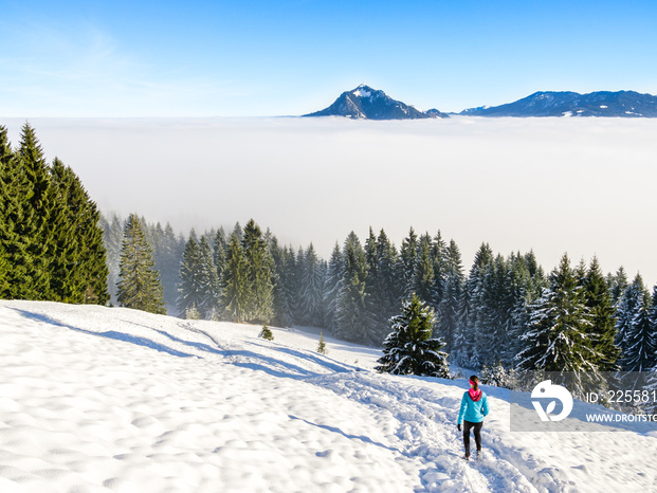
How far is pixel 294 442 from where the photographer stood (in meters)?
7.38

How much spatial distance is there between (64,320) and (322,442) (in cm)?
1740

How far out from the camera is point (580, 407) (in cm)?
1547

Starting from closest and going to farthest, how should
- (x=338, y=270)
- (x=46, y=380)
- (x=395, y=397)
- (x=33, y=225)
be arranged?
1. (x=46, y=380)
2. (x=395, y=397)
3. (x=33, y=225)
4. (x=338, y=270)

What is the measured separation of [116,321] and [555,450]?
76.6 ft

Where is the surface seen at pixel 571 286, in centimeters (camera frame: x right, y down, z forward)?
(1836, 301, 2478)

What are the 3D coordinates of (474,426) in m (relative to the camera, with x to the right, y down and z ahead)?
(3.64, 4.49, 8.27)

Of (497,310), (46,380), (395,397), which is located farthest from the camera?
(497,310)

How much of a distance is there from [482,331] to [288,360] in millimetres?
40918

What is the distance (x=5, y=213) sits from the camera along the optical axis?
2517cm

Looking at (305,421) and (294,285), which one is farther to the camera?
(294,285)

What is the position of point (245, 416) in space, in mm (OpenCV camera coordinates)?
(-1956, 4066, 8199)

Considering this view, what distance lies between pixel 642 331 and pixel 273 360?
47.0 metres

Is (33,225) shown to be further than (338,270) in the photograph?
No

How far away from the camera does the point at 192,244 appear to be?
69.7 m

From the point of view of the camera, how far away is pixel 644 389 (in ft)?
102

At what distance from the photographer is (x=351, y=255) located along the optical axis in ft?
222

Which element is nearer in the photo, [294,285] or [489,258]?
[489,258]

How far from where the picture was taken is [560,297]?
24.7 metres

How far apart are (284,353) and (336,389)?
34.4ft

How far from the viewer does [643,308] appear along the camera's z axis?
40166mm

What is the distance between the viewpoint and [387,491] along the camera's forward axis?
6.33 m

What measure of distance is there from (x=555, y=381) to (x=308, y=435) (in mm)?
24385
